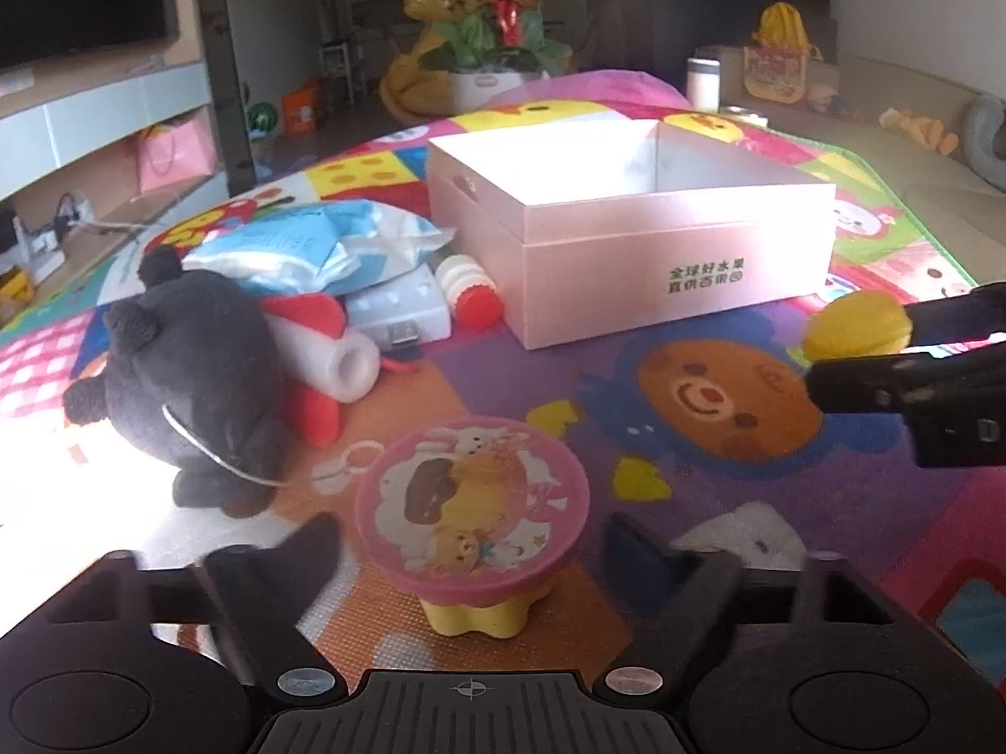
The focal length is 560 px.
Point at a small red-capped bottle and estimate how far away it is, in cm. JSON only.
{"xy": [468, 289], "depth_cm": 25.9}
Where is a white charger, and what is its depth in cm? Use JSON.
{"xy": [402, 312], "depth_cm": 25.8}
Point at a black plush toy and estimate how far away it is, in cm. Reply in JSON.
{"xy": [201, 378], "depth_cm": 16.5}
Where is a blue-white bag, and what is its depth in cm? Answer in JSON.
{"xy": [312, 245], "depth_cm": 22.1}
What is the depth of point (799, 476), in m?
0.176
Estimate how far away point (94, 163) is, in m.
1.605
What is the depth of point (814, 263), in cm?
27.4
